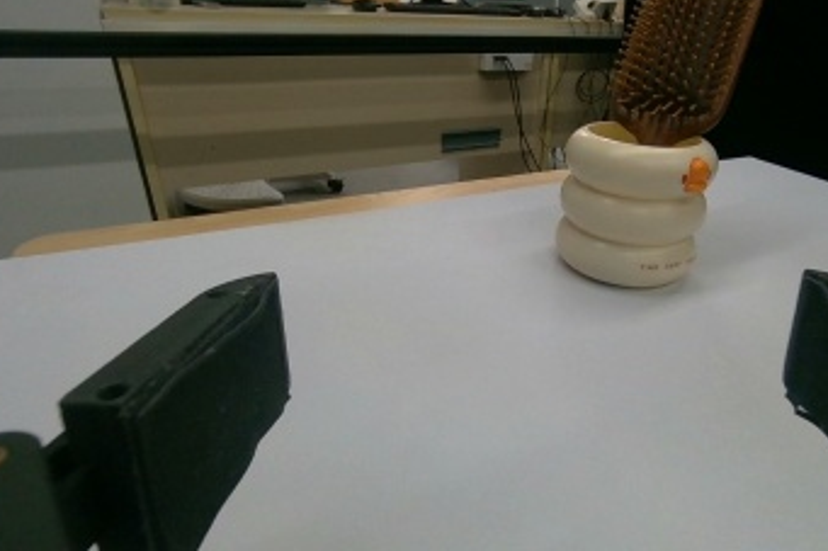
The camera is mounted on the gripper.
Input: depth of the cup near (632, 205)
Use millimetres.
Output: 342
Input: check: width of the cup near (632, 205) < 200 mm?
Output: Yes
